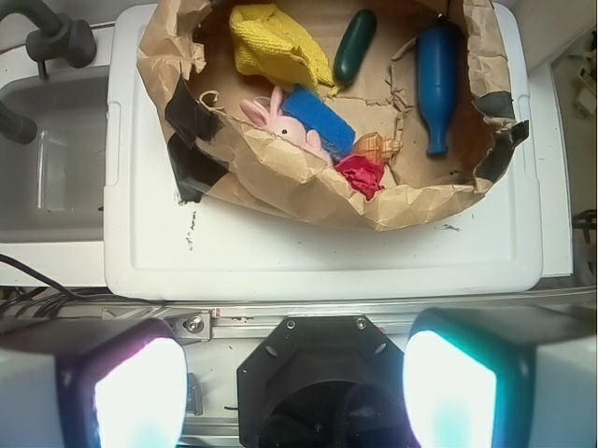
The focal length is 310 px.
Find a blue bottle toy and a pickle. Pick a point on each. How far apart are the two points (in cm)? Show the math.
Blue bottle toy: at (436, 78), depth ≈ 25.9 cm
Pickle: at (354, 46), depth ≈ 27.4 cm
Offset in the image plane ≈ 7.8 cm
Depth offset = 27.4 - 25.9 = 1.5 cm
Total distance = sqrt(offset in the image plane^2 + depth offset^2) = sqrt(7.8^2 + 1.5^2) = 7.9 cm
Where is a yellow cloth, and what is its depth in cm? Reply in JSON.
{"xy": [276, 42], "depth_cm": 21.9}
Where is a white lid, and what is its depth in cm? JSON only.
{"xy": [309, 253], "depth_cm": 27.0}
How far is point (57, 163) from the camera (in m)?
0.299
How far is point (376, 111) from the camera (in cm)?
28.7
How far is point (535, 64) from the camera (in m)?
0.268
